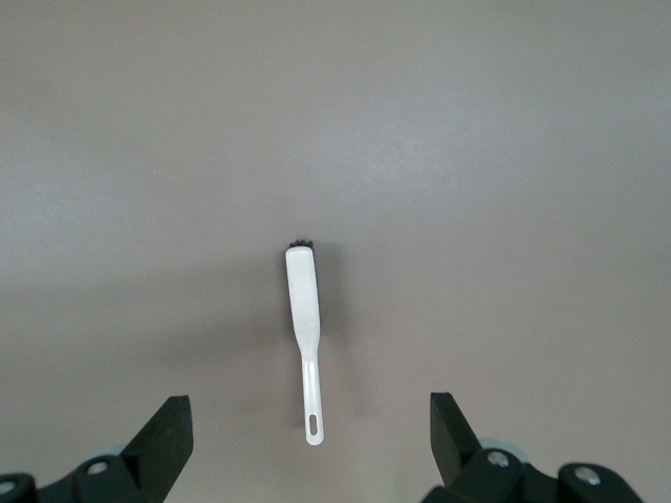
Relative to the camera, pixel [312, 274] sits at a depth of 0.561 metres.
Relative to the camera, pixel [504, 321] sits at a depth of 0.623 metres.
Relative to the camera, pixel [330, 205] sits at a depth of 0.600 metres.
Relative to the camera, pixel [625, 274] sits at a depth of 0.612 metres.
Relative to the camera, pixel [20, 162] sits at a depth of 0.594 metres.
